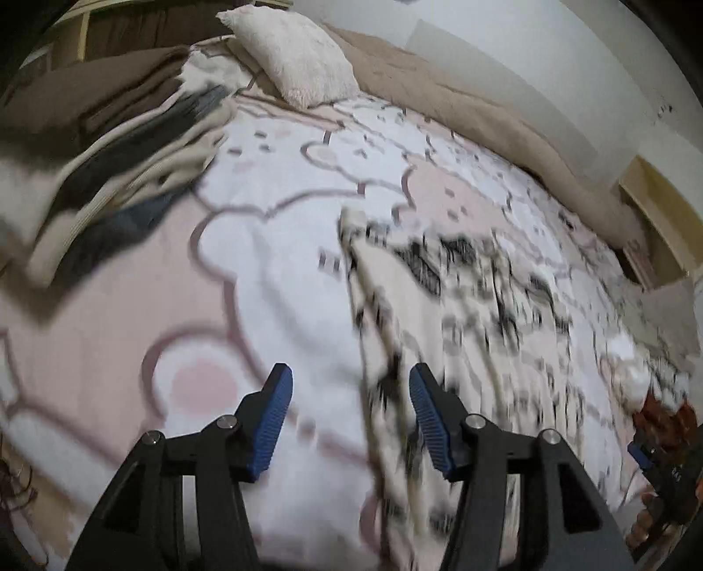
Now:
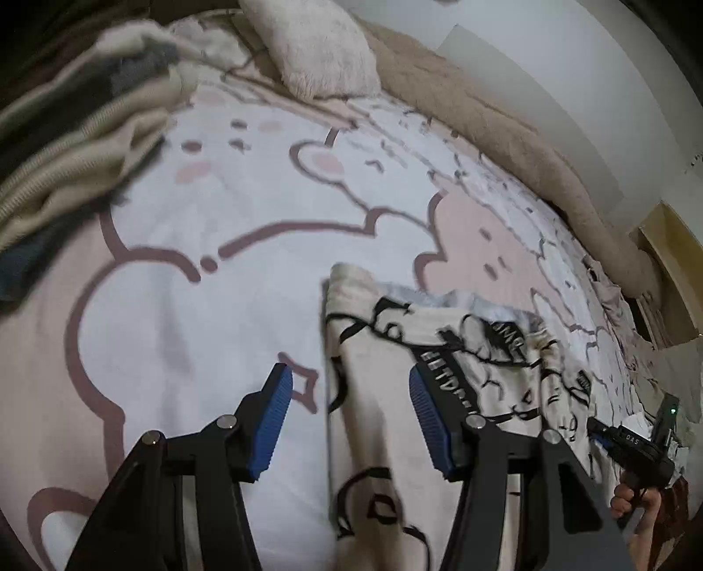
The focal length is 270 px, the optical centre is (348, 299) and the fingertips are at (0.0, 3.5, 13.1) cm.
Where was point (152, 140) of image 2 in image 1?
[217, 146]
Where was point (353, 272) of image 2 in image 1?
[353, 212]
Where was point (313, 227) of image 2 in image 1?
[326, 194]
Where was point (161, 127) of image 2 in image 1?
[223, 137]
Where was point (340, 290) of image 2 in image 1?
[346, 222]
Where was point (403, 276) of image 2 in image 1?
[385, 215]
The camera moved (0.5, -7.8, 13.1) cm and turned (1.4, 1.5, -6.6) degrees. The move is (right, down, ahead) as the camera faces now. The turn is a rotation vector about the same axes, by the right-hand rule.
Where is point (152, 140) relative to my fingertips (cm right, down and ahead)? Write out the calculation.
In image 1: (217, 146)
Lens distortion: too large to triangulate
Depth by eye: about 14.4 cm
Right of the camera: about -15.7 cm
Down from the camera: about -12.7 cm
From the fingertips = (right, down, depth) - fingertips = (-15.7, -12.7, 14.4) - (0.0, 3.5, 13.1) = (-15.7, -16.2, 1.3) cm
Between the fingers? no
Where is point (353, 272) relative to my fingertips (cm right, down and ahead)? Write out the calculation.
In image 1: (353, 212)
Lens distortion: too large to triangulate
Depth by eye: about 18.1 cm
Right of the camera = (x - centre x) * depth / focal length = (353 - 348) * 18.1 / 270 = 0.3 cm
Down from the camera = (y - centre y) * depth / focal length = (272 - 299) * 18.1 / 270 = -1.8 cm
From the fingertips = (right, down, depth) - fingertips = (0.3, -1.8, 18.1) - (0.0, 3.5, 13.1) = (0.3, -5.3, 5.0) cm
Between the fingers? no
